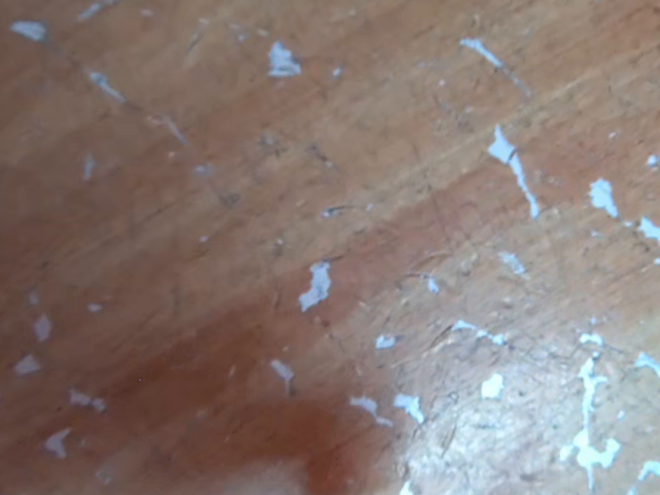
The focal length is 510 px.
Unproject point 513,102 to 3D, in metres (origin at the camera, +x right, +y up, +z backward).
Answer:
(0.042, 0.030, -0.115)

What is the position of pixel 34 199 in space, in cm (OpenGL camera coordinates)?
(-5.7, 0.8, -10.9)

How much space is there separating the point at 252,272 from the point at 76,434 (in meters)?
0.05

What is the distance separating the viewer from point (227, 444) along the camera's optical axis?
0.379ft

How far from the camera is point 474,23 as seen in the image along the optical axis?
11.3 centimetres

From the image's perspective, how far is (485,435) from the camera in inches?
4.74

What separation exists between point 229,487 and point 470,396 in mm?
61

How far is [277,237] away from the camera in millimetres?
113

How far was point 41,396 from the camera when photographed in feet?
0.37

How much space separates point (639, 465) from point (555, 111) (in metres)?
0.09

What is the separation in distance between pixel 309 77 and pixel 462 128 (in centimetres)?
3.5

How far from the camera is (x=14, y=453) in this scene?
11.2cm

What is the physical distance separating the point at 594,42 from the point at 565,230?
40mm

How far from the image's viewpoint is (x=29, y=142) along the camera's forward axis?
0.11 m

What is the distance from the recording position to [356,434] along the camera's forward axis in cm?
11.8

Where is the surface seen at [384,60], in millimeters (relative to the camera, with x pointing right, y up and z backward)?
(12, 36, -112)

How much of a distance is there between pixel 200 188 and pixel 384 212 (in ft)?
0.13

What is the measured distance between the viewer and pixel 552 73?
0.378 ft
